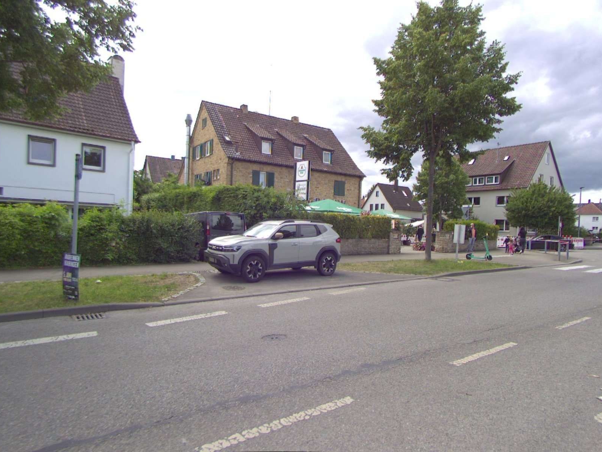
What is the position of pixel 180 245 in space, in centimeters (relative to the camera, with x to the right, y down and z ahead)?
(-440, 69, 1332)

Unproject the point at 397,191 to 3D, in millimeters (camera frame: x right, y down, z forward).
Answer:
(17214, -5910, 67971)

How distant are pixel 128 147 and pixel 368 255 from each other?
1526 centimetres

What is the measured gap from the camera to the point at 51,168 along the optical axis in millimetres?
19217

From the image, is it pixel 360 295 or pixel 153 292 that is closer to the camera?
pixel 153 292

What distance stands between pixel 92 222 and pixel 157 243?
2.15 meters

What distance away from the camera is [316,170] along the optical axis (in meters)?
35.0

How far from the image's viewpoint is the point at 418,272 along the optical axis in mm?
12419

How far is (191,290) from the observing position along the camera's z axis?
8051 mm

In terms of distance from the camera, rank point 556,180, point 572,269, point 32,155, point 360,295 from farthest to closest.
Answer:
1. point 556,180
2. point 32,155
3. point 572,269
4. point 360,295

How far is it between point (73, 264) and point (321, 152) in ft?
103

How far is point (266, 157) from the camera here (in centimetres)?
3140

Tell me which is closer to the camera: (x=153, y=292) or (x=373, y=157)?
(x=153, y=292)

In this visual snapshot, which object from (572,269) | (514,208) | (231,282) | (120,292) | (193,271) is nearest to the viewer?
(120,292)

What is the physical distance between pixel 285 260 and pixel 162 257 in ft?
16.5

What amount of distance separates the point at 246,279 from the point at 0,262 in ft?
23.7

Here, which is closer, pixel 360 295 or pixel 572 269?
pixel 360 295

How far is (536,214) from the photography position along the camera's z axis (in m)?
42.6

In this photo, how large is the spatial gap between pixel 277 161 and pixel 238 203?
16.2 m

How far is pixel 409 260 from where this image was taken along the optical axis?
15.2 meters

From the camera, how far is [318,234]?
1138 cm

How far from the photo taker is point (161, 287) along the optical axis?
8.48 m

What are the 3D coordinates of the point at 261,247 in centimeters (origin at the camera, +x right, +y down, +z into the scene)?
(-109, 56, 1002)
